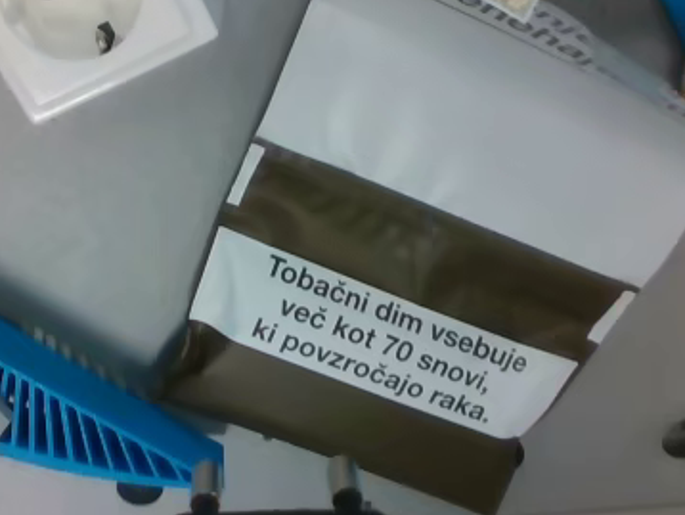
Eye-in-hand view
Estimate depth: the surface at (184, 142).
38.9 cm.
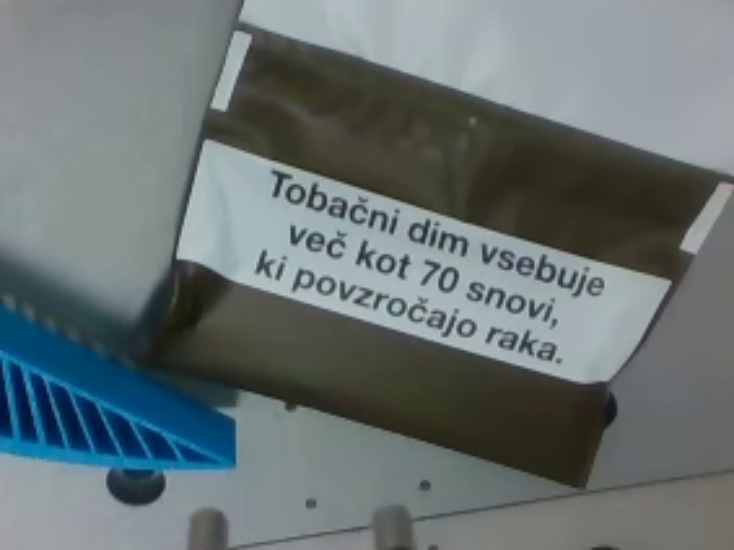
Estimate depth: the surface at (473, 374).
46.0 cm.
